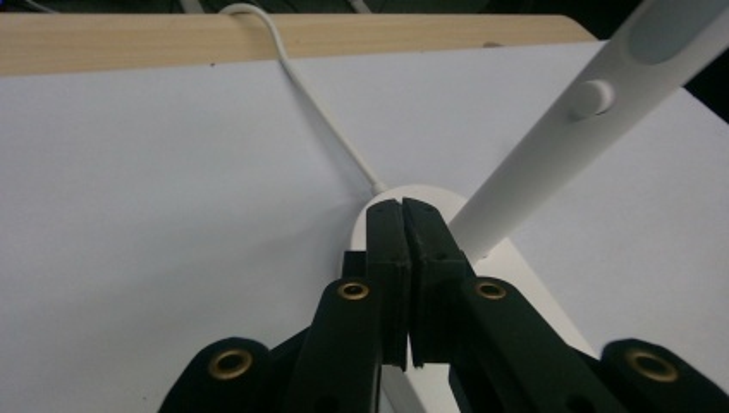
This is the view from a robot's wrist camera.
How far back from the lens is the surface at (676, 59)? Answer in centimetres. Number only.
9
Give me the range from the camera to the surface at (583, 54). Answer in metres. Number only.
0.48
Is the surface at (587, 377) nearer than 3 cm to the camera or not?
No.
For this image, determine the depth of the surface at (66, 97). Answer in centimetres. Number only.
22
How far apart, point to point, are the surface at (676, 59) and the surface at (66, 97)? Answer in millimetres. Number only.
282
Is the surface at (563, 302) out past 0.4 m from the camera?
No.
